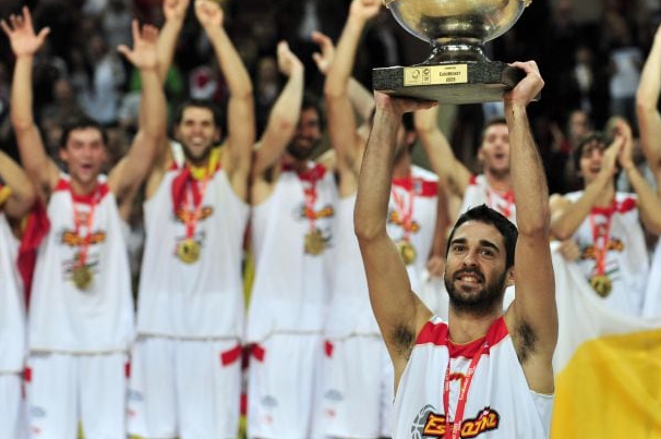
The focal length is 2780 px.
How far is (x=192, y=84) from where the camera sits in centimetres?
2840

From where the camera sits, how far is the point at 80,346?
16.3 metres

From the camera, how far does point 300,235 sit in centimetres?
1705

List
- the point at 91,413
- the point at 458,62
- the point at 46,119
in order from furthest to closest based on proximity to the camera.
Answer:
the point at 46,119
the point at 91,413
the point at 458,62

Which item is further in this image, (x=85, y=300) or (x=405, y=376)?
(x=85, y=300)

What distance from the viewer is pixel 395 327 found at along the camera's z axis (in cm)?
1052

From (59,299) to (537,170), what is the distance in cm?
704

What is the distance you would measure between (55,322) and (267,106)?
9753 millimetres

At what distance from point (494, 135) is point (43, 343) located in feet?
10.0

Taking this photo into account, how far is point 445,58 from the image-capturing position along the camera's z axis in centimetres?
1006

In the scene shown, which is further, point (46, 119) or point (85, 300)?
point (46, 119)

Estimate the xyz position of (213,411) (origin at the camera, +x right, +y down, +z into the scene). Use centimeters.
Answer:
(-70, 114, 1649)

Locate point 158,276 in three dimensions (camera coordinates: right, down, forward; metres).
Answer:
(-1.03, 0.34, 16.71)

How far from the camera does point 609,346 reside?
56.0ft

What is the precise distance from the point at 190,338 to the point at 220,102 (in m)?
10.4

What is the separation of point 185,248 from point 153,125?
779 millimetres

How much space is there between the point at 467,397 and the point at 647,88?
7.05m

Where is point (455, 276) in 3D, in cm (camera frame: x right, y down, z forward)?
(45, 21, 1010)

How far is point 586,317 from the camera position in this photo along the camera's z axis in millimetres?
17124

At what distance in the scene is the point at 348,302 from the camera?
55.2ft

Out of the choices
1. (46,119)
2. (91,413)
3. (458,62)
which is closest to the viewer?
(458,62)

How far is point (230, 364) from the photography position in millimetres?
16614
